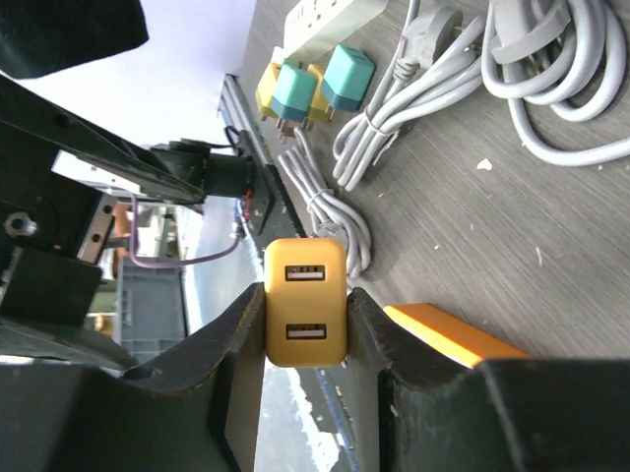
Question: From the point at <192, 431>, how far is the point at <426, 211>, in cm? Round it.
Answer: It comes to 26 cm.

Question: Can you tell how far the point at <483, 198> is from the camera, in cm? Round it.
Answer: That's 25 cm.

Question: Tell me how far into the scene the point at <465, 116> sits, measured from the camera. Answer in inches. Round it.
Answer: I'd estimate 11 in.

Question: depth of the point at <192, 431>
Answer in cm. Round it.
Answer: About 6 cm from the camera.

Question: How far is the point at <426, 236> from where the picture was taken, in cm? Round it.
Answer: The point at <426, 236> sits about 30 cm away.

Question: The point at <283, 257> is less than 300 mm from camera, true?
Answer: Yep

